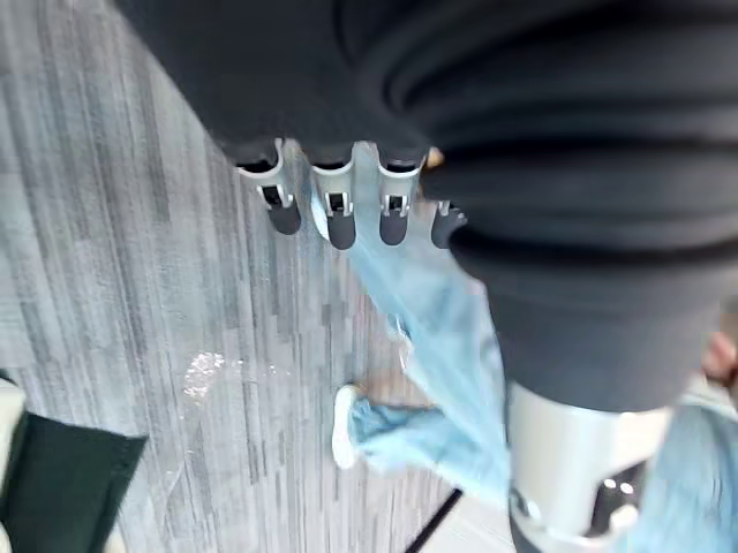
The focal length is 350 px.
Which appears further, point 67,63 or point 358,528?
point 358,528

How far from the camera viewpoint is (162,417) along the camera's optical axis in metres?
0.739

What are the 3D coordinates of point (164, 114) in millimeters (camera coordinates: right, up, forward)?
(-374, 298, 607)

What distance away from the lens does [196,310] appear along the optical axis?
73.5 centimetres

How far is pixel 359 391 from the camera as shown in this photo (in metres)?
1.189

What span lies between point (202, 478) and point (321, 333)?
44.9 cm

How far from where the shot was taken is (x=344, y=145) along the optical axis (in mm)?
89

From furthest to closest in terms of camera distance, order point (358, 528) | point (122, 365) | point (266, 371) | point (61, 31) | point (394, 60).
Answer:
point (358, 528) > point (266, 371) > point (122, 365) > point (61, 31) > point (394, 60)

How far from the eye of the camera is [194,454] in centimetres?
81.5

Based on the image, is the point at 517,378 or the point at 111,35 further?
the point at 111,35

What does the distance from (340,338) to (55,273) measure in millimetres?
667

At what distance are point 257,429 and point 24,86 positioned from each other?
814 mm

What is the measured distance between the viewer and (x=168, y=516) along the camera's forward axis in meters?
0.808

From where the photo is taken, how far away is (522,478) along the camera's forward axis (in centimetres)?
7.2

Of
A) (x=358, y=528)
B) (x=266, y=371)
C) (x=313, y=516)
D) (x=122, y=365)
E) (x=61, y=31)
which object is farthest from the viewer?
(x=358, y=528)

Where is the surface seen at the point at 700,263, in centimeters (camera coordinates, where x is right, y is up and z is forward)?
(4.3, 0.3, 4.7)

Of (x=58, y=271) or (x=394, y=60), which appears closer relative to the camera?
(x=394, y=60)

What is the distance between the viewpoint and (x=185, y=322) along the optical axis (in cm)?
72.2

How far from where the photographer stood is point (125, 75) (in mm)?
557

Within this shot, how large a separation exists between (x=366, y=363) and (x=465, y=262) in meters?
1.146

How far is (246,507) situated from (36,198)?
2.879 ft

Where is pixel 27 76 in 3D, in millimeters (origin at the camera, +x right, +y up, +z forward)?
(-495, 294, 479)

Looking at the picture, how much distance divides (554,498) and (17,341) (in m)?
0.771
